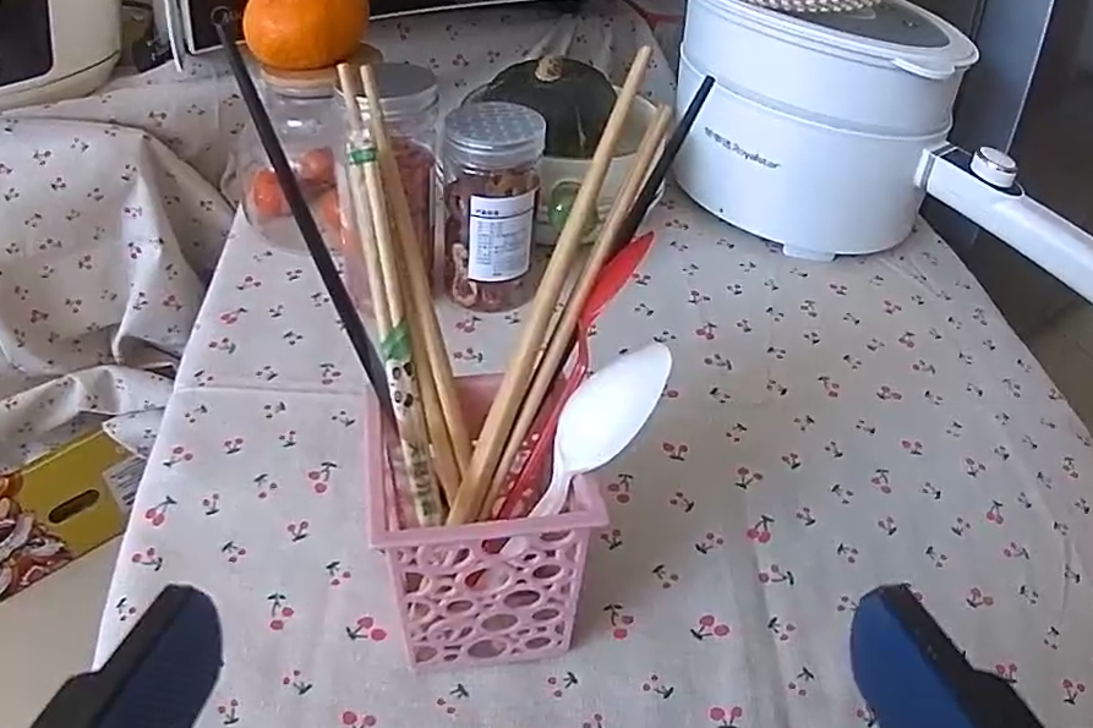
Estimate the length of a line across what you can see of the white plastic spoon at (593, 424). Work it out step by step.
Physical size ≈ 2.5 cm
Edges: (568, 399), (620, 451)
Size in pixels = √((620 − 568)² + (451 − 399)²) = 74 px
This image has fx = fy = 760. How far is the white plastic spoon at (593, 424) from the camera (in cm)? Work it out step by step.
Depth = focal length × physical size ÷ size in pixels = 760 × 2.5 ÷ 74 = 25.7 cm
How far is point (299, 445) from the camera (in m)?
0.38
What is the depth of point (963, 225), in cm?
63.3
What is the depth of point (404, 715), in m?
0.28
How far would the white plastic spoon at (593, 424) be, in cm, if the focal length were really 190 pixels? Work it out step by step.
Depth = focal length × physical size ÷ size in pixels = 190 × 2.5 ÷ 74 = 6.4 cm
